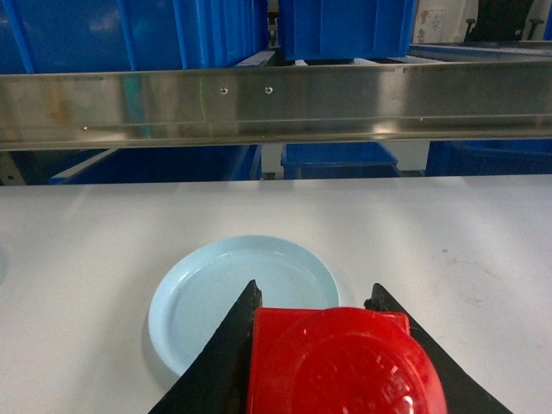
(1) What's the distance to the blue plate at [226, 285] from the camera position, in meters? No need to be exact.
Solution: 0.38
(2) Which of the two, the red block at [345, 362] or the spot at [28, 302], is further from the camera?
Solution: spot at [28, 302]
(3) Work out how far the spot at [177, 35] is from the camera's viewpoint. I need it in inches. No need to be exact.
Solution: 16
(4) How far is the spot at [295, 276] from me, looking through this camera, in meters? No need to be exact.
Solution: 0.38
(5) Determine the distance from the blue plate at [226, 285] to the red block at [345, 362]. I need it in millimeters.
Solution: 326
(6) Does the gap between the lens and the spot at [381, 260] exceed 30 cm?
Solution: yes
